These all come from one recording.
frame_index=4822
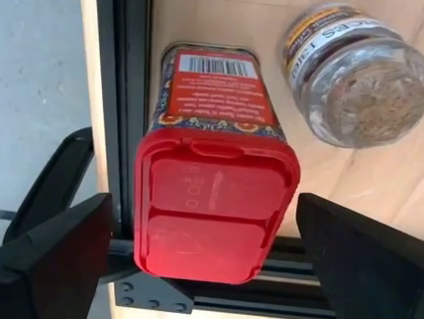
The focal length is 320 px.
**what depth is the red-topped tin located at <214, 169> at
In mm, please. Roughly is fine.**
83 millimeters

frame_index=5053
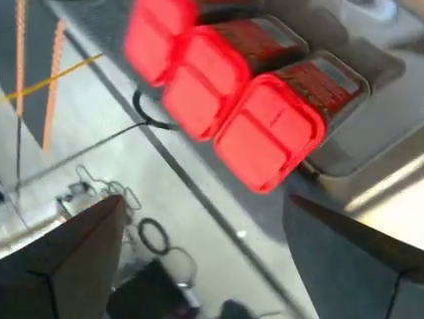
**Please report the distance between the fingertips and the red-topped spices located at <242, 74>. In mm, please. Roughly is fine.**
92 millimeters

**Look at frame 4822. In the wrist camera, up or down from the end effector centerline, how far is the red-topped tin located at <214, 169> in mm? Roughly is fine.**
22 millimeters up

